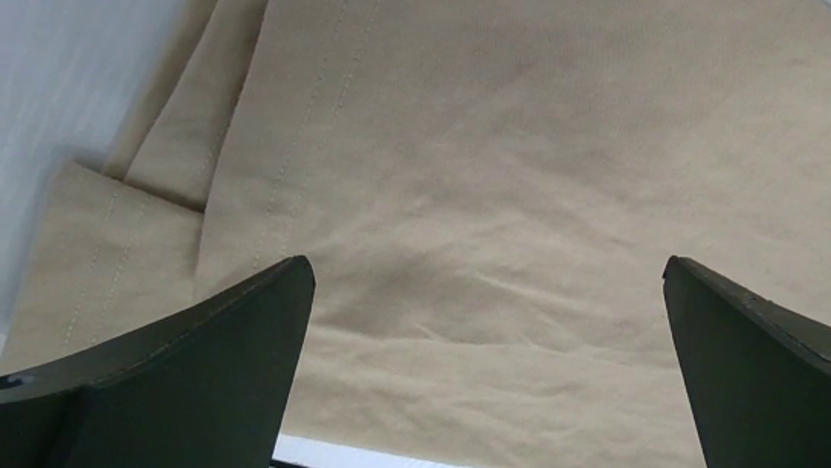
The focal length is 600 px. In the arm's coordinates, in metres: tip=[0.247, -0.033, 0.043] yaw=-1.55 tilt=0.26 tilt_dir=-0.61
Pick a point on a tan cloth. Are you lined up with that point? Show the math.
Tan cloth: pixel (494, 77)
Spot straight below the gripper: (456, 191)
Gap right in the picture: about 0.011 m
Gap up in the picture: about 0.036 m
Picture right, in the arm's axes = (cos(yaw), sin(yaw)) = (cos(-1.55), sin(-1.55)) = (0.021, -1.000)
Picture up, in the arm's axes = (-sin(yaw), cos(yaw)) = (1.000, 0.021)
Move = gap right * picture right + gap up * picture up = 0.011 * (0.021, -1.000) + 0.036 * (1.000, 0.021) = (0.036, -0.010) m
New position = tip + move = (0.247, -0.033) + (0.036, -0.010) = (0.283, -0.043) m
Distance to move = sqrt(0.036^2 + (-0.010)^2) = 0.037 m
Lined up (within 0.02 m)? 0.037 >= 0.02, so no
